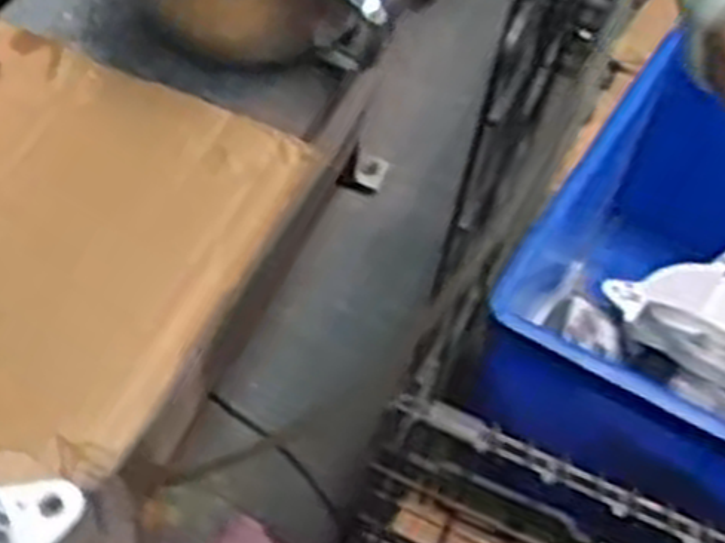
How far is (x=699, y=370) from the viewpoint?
3.736 feet

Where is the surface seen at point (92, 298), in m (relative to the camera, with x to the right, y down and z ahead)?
(-0.128, 0.013, 0.554)

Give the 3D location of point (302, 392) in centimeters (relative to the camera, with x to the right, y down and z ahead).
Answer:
(-7.5, 14.5, 144.2)

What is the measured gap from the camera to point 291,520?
135.0 centimetres

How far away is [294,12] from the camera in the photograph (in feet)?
1.97

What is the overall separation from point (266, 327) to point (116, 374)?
936 millimetres

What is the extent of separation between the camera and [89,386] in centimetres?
52.5

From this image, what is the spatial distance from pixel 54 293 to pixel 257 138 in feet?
0.43

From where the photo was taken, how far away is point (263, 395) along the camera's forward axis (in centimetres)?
142.7

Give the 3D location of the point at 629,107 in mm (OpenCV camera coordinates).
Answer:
(236, -150, 1128)

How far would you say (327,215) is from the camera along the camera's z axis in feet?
5.16

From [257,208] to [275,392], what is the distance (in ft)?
2.84

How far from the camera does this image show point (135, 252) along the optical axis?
1.877 feet

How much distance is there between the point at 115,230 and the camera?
58.1 cm

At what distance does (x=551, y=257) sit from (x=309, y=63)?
717mm

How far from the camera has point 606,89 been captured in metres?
1.63

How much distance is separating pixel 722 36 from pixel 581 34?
12.6 centimetres
